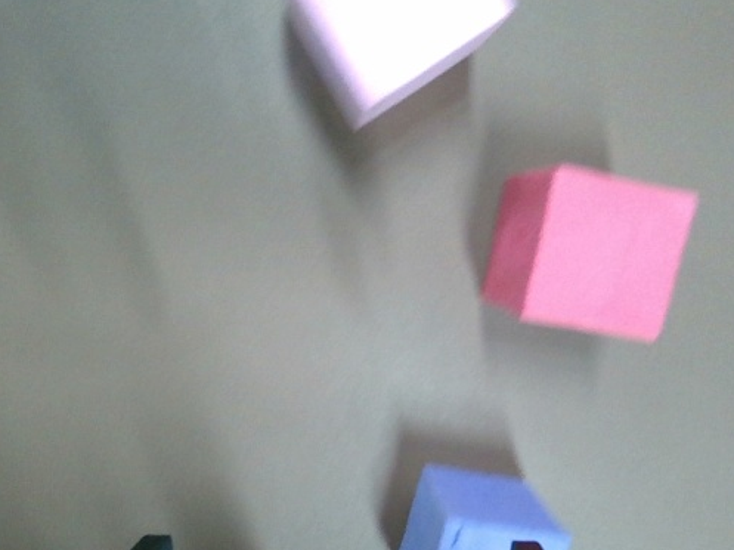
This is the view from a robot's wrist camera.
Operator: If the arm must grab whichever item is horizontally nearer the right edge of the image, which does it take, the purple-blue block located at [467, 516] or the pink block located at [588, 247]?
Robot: the pink block
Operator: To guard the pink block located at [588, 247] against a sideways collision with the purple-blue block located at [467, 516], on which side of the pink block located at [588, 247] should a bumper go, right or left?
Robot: left
